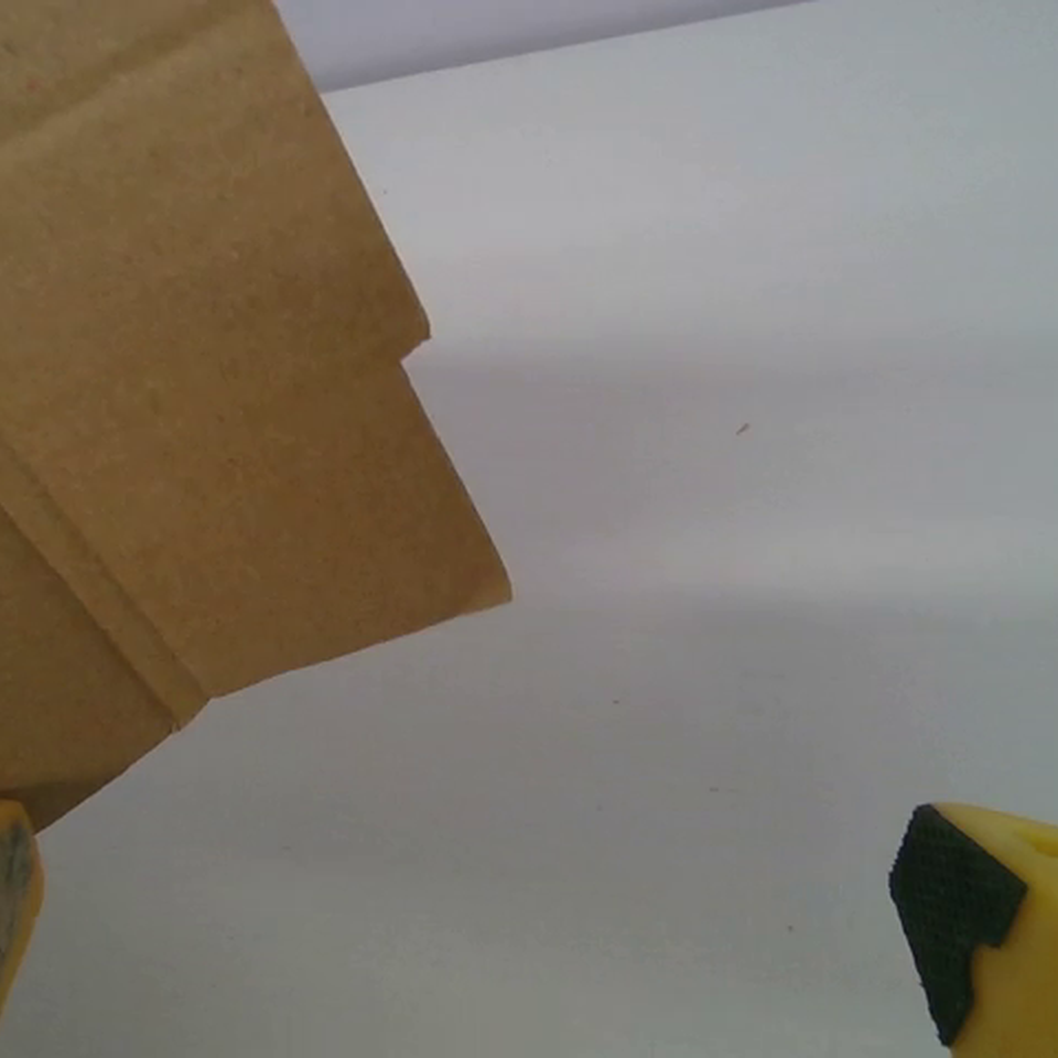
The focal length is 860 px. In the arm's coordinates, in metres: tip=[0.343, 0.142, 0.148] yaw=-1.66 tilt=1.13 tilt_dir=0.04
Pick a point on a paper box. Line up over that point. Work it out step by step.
Paper box: at (104, 468)
Going straight down, the gripper lands at: (625, 1027)
Offset right in the image: about -0.029 m
Offset up in the image: about 0.031 m
Image right, in the arm's axes = (cos(yaw), sin(yaw)) = (cos(-1.66), sin(-1.66)) = (-0.089, -0.996)
Image up, in the arm's axes = (-sin(yaw), cos(yaw)) = (0.996, -0.089)
Move = offset right * image right + offset up * image up = -0.029 * (-0.089, -0.996) + 0.031 * (0.996, -0.089) = (0.033, 0.026) m
Target = tip + move = (0.343, 0.142) + (0.033, 0.026) = (0.376, 0.168) m
Distance to move = sqrt(0.033^2 + 0.026^2) = 0.042 m
Lined up already (within 0.02 m)? 0.042 >= 0.02, so no
